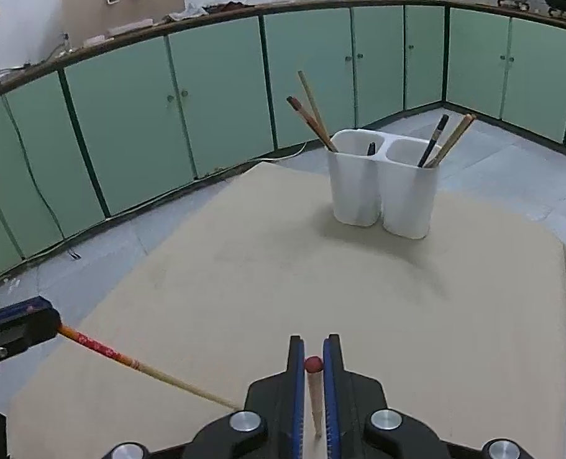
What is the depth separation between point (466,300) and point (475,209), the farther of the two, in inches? 5.7 inches
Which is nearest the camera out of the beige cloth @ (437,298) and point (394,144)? the beige cloth @ (437,298)
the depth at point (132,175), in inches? 60.6 inches
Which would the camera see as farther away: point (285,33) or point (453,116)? point (453,116)
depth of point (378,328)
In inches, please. 15.7 inches
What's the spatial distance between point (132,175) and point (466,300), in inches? 57.3 inches
